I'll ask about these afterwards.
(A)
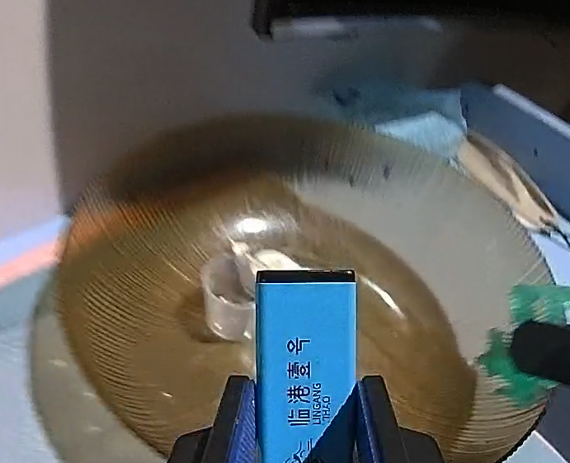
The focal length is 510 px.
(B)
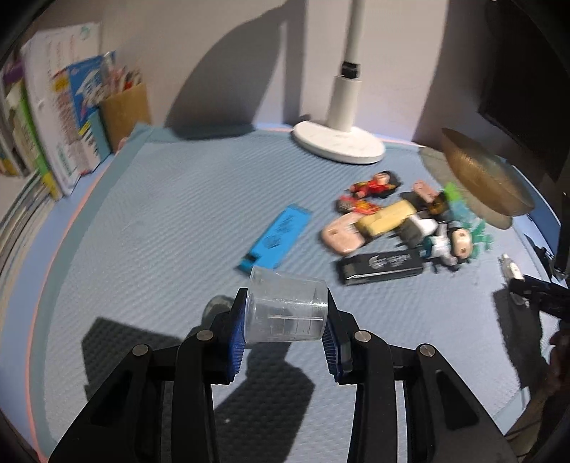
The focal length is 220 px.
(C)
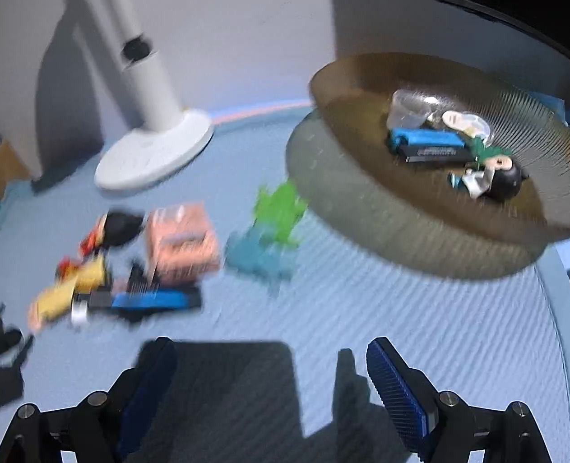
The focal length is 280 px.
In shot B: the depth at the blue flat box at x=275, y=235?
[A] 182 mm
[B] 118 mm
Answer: [A]
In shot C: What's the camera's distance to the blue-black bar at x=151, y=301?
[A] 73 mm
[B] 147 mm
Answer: [B]
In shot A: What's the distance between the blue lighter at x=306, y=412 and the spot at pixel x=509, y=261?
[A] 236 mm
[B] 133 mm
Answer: [A]
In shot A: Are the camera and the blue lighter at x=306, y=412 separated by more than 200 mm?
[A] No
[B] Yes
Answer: [A]
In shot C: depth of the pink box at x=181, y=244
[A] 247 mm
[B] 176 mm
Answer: [B]
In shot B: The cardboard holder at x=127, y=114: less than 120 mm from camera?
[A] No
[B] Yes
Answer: [A]
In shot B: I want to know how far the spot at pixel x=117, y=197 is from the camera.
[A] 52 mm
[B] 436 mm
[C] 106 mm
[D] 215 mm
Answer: [D]
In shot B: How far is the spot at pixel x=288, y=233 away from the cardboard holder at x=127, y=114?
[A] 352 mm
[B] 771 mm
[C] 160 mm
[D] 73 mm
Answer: [A]
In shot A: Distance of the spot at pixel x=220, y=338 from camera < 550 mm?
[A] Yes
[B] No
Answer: [A]
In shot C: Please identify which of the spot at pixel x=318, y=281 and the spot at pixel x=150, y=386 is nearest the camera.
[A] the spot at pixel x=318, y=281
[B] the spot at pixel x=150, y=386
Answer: [B]
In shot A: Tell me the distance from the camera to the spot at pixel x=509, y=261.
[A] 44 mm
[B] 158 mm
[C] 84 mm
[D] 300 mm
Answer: [D]
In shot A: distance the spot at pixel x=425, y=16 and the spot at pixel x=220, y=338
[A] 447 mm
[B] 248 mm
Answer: [B]
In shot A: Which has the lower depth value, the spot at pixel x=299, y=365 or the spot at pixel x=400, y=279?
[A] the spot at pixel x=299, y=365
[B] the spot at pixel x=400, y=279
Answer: [A]
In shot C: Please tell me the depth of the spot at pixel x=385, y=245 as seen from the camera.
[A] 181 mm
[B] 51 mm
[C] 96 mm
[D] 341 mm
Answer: [A]
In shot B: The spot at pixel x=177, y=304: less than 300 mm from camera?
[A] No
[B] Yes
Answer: [B]
